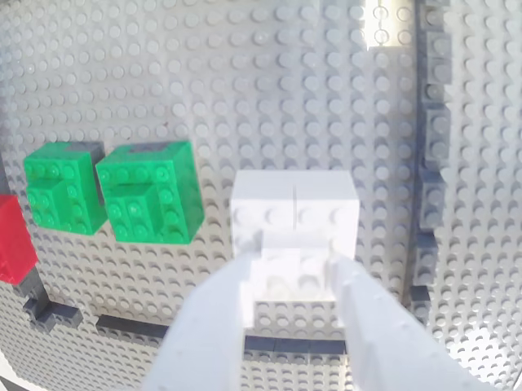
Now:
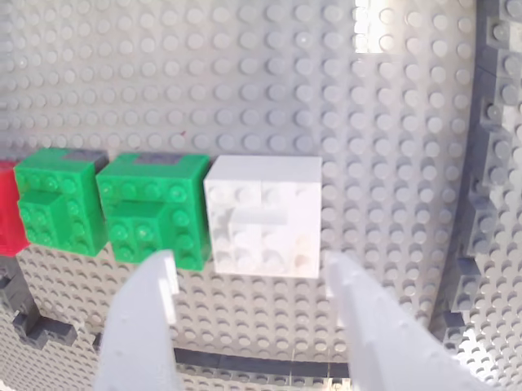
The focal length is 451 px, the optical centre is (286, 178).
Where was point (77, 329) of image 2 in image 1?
[83, 312]
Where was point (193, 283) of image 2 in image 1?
[182, 261]
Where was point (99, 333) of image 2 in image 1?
[102, 314]
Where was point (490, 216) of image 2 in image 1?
[437, 189]
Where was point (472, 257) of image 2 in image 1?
[430, 232]
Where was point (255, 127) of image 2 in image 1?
[225, 116]
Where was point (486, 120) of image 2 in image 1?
[427, 99]
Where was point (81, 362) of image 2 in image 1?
[86, 345]
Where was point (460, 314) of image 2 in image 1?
[425, 288]
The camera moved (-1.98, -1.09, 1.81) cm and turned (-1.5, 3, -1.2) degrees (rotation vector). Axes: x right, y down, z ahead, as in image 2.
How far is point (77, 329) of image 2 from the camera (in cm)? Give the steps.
Match in image 1: (83, 312)
Lens distortion: too large to triangulate
Depth by eye ≈ 19.4 cm
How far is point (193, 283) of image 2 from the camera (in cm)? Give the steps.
Match in image 1: (182, 261)
Lens distortion: small
Corrected for the turn = (182, 261) rotated by (1.5, -3, 1.2) degrees = (156, 247)
Disparity in x = 156 - 193 = -37 px
Pixels from centre = 156 - 286 = -130 px
Depth = (focal length · move right - pixels from centre · move ahead) / disparity = (451 · (-1.98) - (-130) · 1.81) / (-37) = (-892.98 - (-235.3)) / (-37) = -657.68 / (-37) = 17.8 cm
